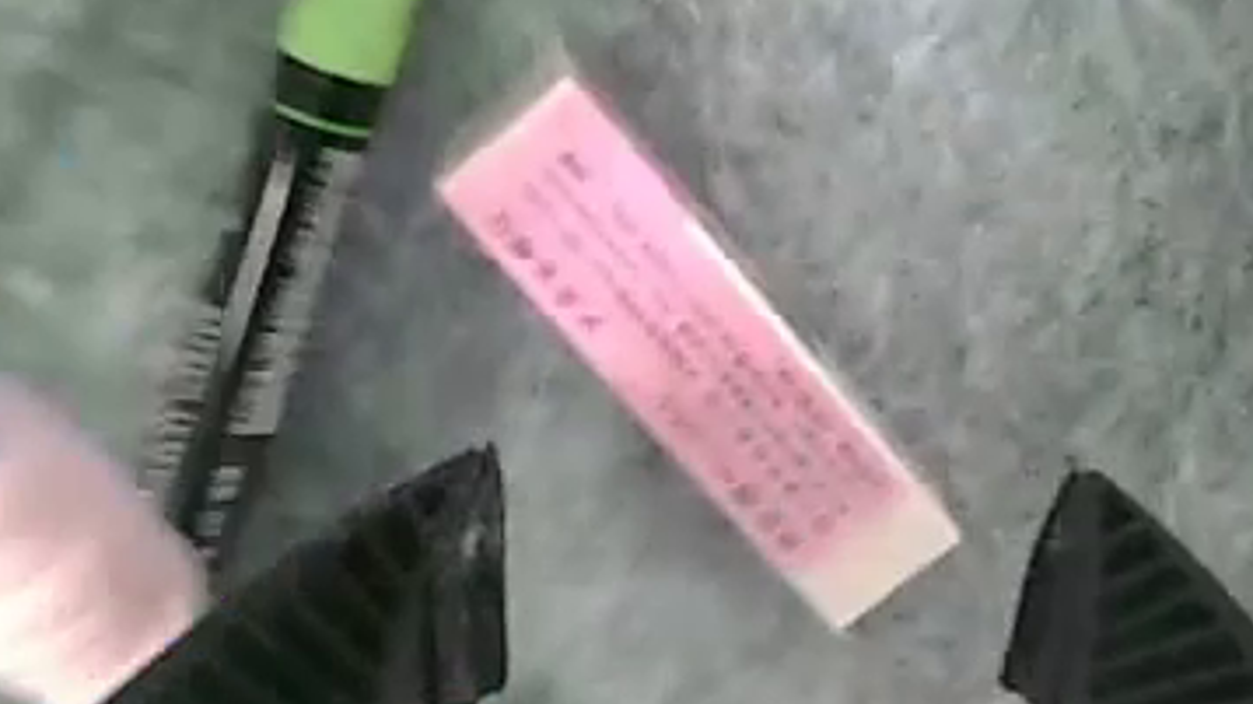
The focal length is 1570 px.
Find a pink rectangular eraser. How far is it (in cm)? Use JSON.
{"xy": [561, 190], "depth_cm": 15.1}
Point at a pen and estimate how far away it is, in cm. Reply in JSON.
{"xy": [344, 29], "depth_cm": 15.2}
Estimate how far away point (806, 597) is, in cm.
16.4
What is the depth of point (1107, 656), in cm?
10.8
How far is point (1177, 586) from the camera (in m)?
0.12
